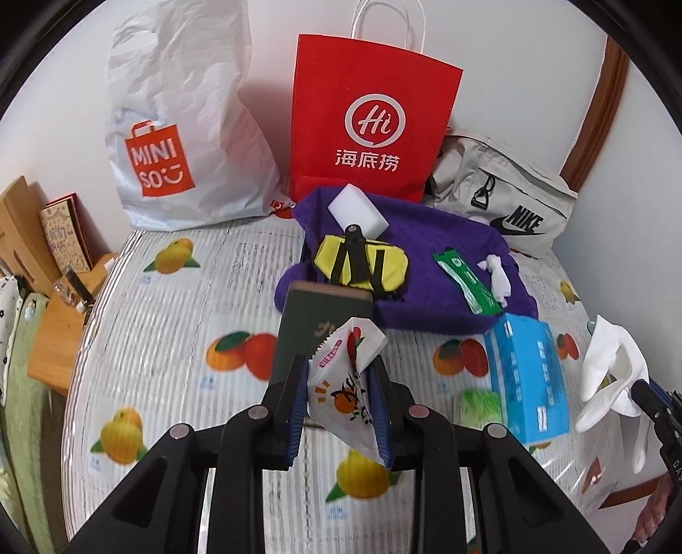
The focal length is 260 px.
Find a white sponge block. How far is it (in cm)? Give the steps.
Location: (358, 211)
Endpoints: (341, 228), (372, 202)
Size in the image = sqrt((372 - 341)^2 + (228 - 202)^2) = 40 px
Real size ≈ 5.6 cm
Depth = focal length * real size / size in the image = 260 * 5.6 / 40 = 36.4 cm
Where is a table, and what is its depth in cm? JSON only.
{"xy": [171, 341], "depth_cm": 24.5}
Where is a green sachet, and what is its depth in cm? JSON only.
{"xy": [465, 281], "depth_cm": 34.6}
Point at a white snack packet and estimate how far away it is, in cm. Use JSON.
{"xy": [350, 384], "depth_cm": 11.3}
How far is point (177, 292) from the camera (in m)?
0.28
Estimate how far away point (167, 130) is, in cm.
19.2
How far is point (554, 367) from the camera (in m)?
0.22
